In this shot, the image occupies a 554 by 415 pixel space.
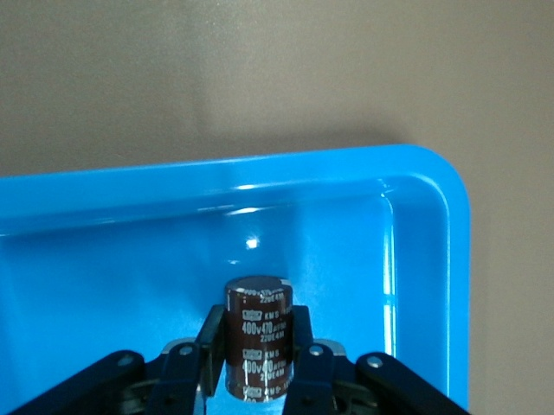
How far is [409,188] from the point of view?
0.161 meters

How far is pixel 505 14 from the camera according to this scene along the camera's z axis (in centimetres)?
18.3

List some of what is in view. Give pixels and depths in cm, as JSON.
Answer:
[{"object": "capacitor", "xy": [257, 338], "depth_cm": 13.6}]

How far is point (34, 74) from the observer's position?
5.41 inches

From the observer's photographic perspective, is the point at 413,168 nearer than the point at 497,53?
Yes

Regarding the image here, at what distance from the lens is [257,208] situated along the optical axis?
16.5 cm

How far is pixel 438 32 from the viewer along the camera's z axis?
17.6 cm

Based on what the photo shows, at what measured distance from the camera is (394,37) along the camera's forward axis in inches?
6.72

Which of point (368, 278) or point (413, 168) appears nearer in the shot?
point (413, 168)

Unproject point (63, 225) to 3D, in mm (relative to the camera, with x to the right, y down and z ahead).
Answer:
(-93, 6, 143)

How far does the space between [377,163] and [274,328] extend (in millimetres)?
82

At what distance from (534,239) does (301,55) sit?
0.184 metres

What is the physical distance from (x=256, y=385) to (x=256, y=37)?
0.154 m

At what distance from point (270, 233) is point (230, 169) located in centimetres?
4.9

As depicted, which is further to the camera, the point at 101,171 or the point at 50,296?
the point at 50,296

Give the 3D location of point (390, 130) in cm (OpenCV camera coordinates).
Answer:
(5.9, -4.3, 17.8)

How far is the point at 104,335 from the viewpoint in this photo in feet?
0.515

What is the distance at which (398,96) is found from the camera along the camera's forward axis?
176 mm
